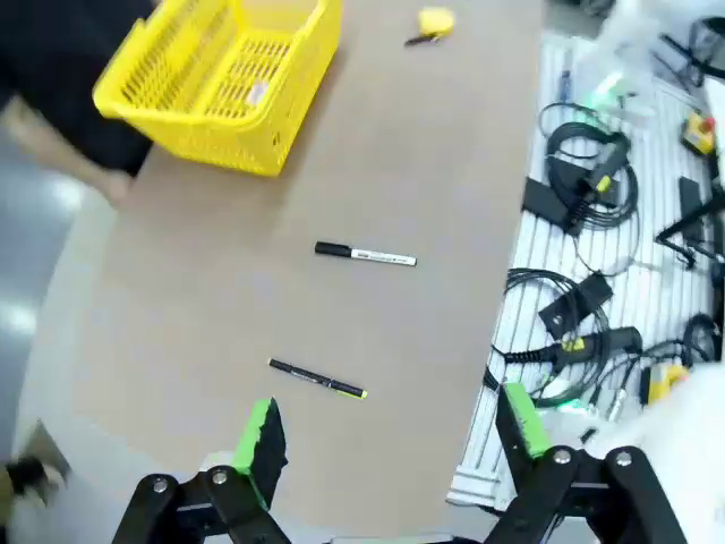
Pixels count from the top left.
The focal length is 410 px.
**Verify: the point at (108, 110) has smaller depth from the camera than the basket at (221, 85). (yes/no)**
yes

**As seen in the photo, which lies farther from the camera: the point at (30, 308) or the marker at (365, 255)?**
The point at (30, 308), I'd say.

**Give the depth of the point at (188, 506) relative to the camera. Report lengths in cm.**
9.0 cm or so.

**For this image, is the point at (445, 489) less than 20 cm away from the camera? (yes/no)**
no

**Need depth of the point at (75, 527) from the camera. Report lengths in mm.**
Estimated at 1234 mm.

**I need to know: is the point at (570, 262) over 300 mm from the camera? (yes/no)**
yes

